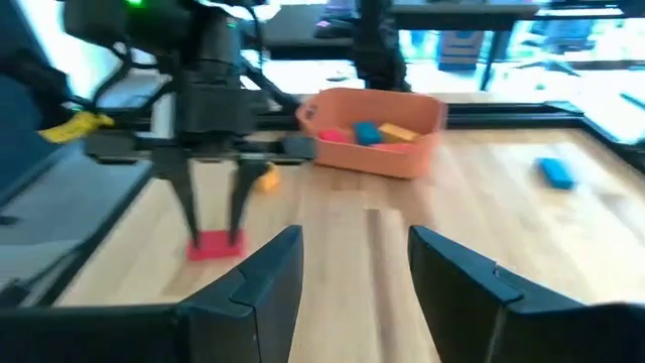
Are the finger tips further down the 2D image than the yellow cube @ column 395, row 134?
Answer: yes
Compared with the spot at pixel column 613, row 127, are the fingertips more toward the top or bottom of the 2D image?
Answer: bottom
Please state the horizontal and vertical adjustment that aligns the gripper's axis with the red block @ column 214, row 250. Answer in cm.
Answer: left 13.9 centimetres, down 14.3 centimetres
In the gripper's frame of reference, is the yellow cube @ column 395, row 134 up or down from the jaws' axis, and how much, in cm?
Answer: down 5.5 centimetres
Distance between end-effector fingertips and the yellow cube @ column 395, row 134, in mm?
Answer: ~432 millimetres
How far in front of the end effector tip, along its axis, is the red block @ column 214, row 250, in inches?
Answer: ~8.6 inches
